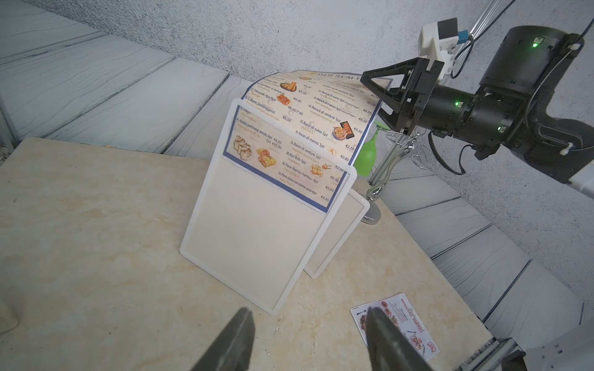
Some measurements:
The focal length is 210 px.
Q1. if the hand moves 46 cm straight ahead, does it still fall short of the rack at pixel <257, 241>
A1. No.

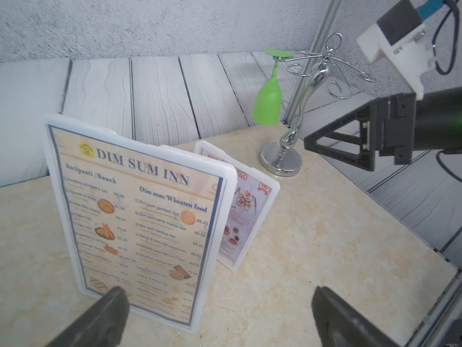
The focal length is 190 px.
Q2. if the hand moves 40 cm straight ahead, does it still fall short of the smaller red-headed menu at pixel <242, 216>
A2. No.

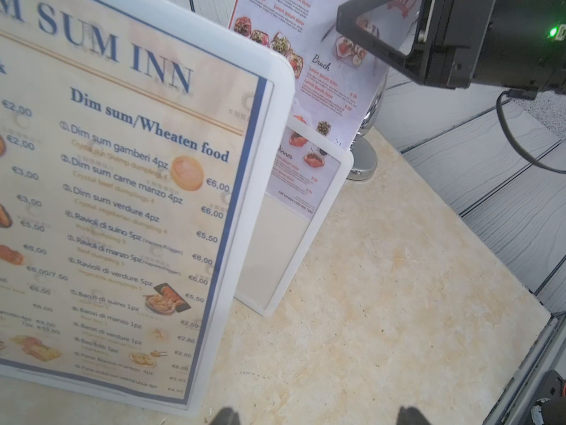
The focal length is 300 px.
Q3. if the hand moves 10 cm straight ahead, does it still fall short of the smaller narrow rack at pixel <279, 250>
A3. Yes.

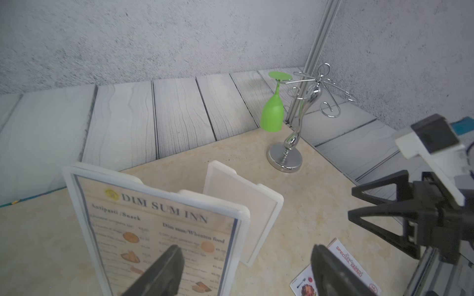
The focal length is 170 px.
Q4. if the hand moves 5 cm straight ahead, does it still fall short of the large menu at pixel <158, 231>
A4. Yes.

